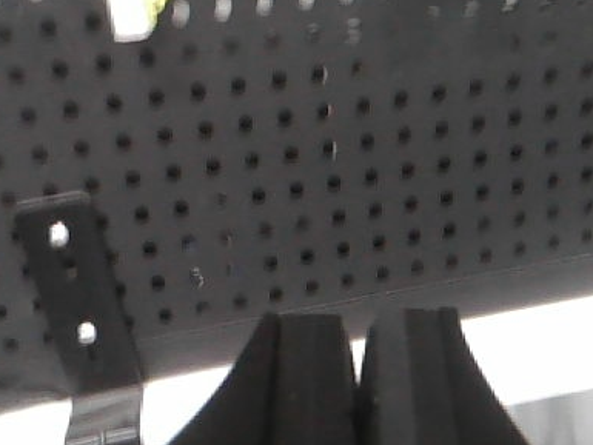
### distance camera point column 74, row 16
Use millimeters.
276 millimeters.

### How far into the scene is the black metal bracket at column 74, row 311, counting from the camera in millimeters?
Around 320 millimeters.

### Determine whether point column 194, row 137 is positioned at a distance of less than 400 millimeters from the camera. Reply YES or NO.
YES.

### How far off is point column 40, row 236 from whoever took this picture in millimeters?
Depth: 306 millimeters.

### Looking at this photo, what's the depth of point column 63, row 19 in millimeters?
276 millimeters or so.

